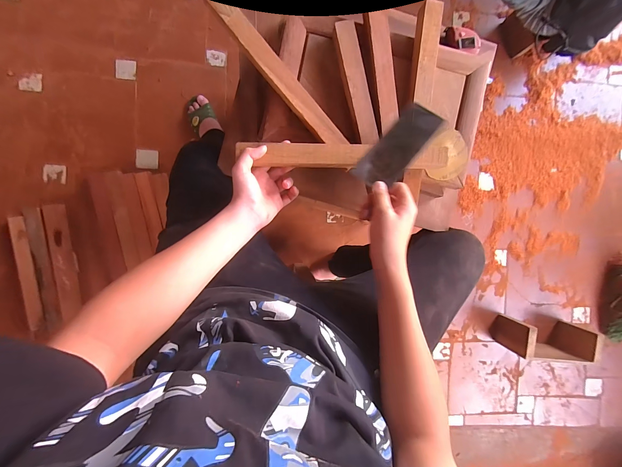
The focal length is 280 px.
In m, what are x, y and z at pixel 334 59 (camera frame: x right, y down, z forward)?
(0.041, -0.306, 0.492)

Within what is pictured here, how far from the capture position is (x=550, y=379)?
3.832 ft

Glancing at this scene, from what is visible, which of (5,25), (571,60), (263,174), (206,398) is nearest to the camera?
(206,398)

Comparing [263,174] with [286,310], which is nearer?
[286,310]

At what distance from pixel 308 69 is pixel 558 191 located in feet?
3.98

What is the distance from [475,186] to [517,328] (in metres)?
0.55

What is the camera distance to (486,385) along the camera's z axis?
114.0 centimetres

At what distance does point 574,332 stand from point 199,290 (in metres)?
1.36

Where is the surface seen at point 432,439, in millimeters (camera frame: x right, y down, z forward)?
(140, 237, 323)

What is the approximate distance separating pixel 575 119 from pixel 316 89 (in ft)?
4.20

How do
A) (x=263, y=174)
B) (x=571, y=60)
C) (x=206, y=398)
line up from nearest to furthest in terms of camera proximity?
(x=206, y=398) < (x=263, y=174) < (x=571, y=60)

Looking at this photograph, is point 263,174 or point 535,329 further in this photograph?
point 535,329

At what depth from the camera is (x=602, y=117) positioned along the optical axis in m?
1.17

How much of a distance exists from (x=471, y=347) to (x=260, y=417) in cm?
116.1

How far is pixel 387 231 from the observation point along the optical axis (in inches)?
14.53

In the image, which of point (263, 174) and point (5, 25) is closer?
point (263, 174)

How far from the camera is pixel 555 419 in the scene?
1.17 m

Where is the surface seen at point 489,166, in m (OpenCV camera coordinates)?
(0.708, -0.264, 1.113)

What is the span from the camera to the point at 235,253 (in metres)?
0.40

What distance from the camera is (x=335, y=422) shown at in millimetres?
256

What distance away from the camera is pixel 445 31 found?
55.8 cm

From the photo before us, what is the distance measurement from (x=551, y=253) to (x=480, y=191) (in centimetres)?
38.9

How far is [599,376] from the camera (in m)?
1.19
